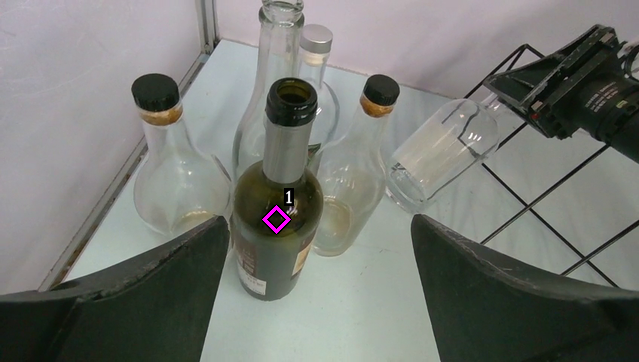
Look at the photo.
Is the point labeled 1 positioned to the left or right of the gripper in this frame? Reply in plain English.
The point labeled 1 lies to the gripper's left.
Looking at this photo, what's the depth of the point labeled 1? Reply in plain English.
The range from the camera to the point labeled 1 is 240 mm.
